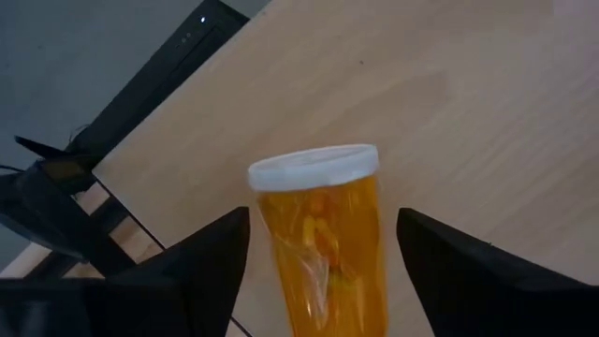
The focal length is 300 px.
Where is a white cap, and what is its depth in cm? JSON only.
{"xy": [314, 168], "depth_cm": 10.6}
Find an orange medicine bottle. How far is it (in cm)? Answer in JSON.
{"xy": [323, 253], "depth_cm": 11.0}
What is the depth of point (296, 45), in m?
0.122
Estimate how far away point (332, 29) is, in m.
0.122
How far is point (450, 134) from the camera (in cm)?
12.8
